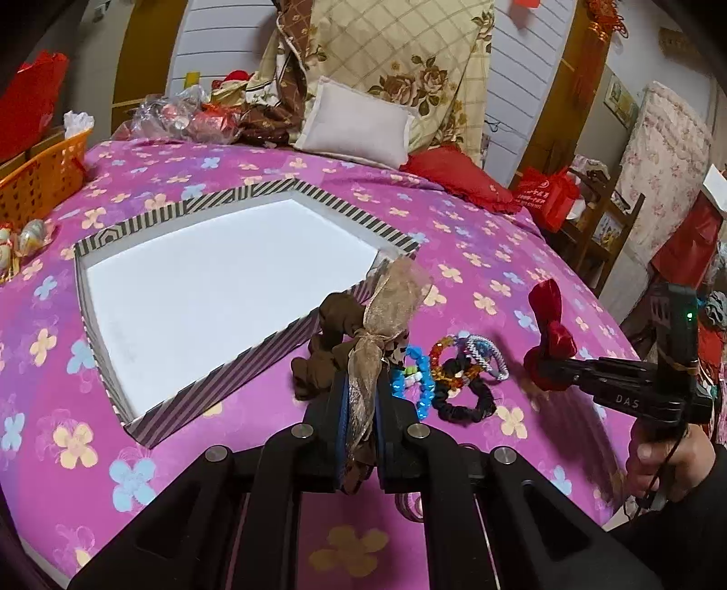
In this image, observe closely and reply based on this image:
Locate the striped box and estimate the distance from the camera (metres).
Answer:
(255, 358), 0.167 metres

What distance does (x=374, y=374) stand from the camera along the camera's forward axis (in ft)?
0.346

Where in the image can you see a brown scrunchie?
(317, 358)

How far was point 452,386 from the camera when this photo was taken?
21.8 centimetres

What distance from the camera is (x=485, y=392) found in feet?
0.727

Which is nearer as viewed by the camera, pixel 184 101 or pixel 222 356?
pixel 222 356

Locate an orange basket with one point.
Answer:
(41, 177)

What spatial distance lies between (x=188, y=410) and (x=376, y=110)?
1130mm

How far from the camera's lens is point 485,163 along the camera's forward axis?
3.917 ft

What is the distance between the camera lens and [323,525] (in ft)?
0.402

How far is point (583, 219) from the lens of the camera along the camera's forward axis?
3.304 ft

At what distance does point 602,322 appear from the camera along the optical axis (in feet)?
1.522

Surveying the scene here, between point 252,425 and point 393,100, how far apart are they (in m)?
1.233

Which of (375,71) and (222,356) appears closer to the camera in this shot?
(222,356)

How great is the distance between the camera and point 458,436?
7.50 inches

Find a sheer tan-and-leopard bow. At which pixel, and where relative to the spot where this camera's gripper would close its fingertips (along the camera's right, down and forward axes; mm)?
(390,299), offset (13, -38, 4)

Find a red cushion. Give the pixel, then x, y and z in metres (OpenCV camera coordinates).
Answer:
(459, 181), at (0.302, -0.390, 0.784)

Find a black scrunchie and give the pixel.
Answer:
(468,403)

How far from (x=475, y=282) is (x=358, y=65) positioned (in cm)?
101.4

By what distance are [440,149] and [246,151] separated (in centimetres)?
70.0

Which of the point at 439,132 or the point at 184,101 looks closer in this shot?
the point at 184,101

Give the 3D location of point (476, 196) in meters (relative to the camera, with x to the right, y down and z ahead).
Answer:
(0.349, -0.336, 0.766)

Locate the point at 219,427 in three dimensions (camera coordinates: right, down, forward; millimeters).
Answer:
(-92, 78, 148)
